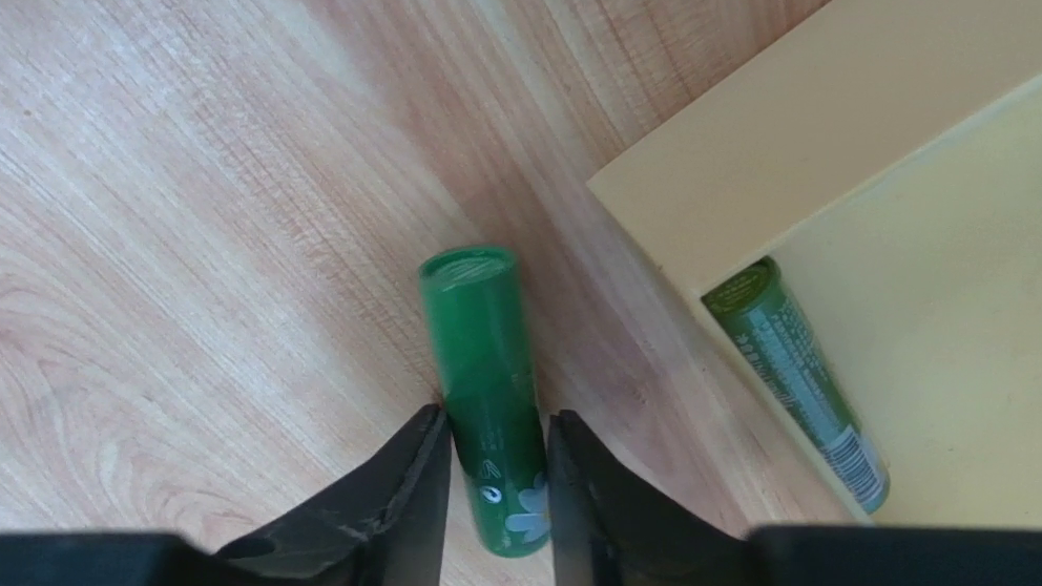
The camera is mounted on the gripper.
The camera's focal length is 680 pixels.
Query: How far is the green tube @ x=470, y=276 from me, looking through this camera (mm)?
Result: 123 mm
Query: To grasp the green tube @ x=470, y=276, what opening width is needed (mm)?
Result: 18 mm
